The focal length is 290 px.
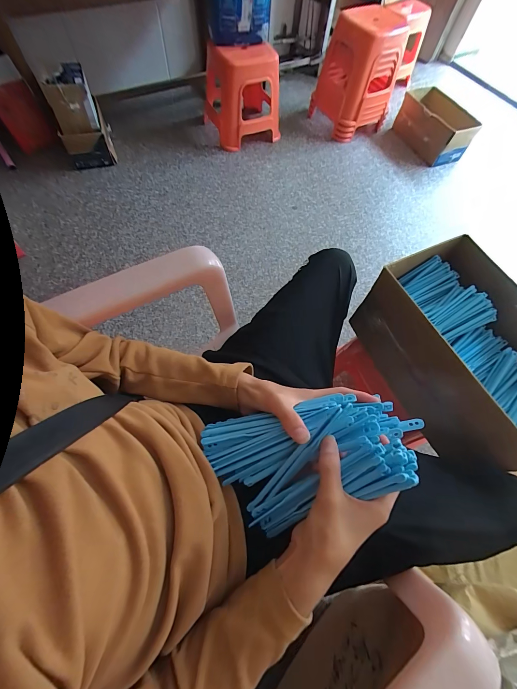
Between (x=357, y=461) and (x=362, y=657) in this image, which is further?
(x=362, y=657)

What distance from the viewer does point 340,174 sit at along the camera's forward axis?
140.1cm

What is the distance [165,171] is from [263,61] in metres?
0.577

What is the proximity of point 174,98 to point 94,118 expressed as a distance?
564mm

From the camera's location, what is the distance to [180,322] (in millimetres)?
999

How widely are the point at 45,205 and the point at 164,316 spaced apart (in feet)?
2.244

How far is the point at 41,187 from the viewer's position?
1.162 meters

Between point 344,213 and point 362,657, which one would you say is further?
point 344,213

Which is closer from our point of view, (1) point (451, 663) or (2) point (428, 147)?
(1) point (451, 663)

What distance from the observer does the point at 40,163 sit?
1.241 metres

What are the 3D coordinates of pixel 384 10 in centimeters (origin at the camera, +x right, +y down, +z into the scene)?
(56.8, -150.6, 130.6)

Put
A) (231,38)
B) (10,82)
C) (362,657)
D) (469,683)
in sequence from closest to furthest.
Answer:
(469,683)
(362,657)
(10,82)
(231,38)

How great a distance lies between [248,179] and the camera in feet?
4.345

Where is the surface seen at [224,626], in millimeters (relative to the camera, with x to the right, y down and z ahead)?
(-29, 237, 243)

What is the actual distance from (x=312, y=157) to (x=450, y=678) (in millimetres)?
1671

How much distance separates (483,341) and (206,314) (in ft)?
2.546

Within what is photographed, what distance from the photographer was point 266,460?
28.5 centimetres

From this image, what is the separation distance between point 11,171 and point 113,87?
679 millimetres

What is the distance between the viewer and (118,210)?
3.822ft

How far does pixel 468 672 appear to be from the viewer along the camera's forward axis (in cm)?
22.1

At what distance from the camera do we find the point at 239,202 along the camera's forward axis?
4.138 feet

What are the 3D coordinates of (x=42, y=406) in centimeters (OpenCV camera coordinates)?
(-15.3, 4.4, 20.5)

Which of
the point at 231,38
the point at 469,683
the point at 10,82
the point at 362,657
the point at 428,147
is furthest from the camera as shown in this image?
the point at 428,147
